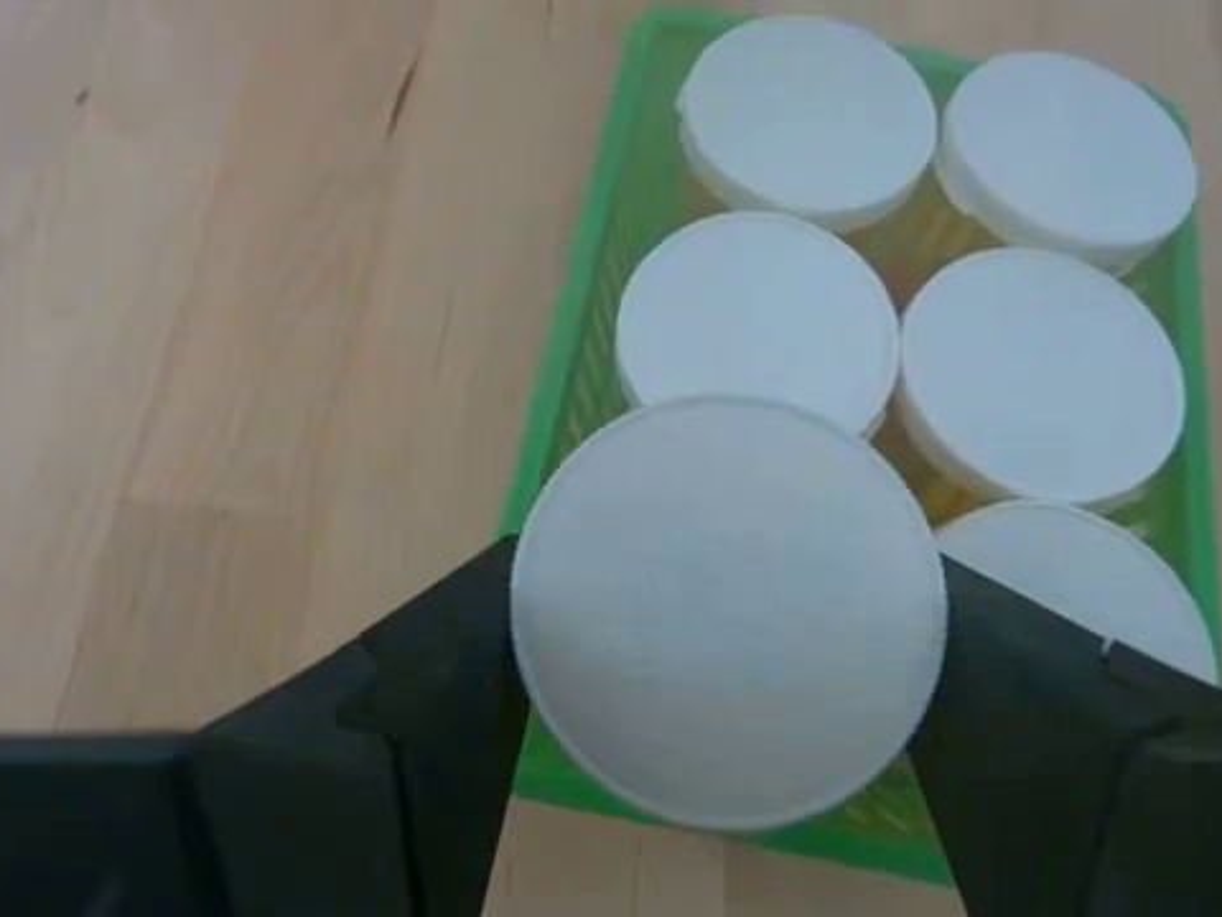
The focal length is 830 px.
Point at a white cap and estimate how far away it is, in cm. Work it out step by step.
Location: (731, 612)
Opposite edges: (512, 613), (945, 613)
Size in the image = 945 - 512 = 433 px
Physical size ~ 4.5 cm
Distance = focal length * physical size / size in the image = 830 * 4.5 / 433 = 8.6 cm
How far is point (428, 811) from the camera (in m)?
0.071
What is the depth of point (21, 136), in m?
0.224
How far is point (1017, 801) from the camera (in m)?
0.073
